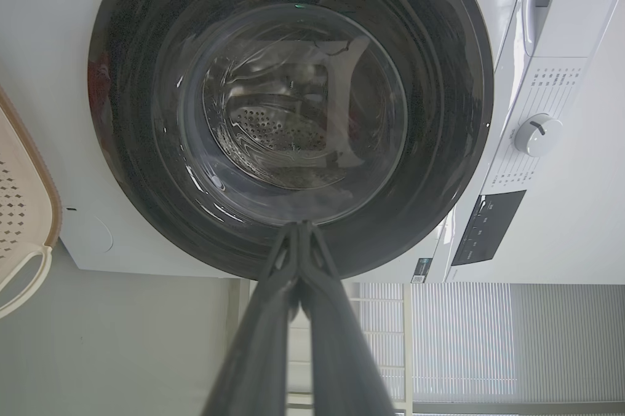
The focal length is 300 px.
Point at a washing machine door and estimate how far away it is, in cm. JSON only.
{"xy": [146, 184], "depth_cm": 42.1}
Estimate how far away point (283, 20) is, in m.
0.365
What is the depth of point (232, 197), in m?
0.476
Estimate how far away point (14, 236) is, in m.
0.407
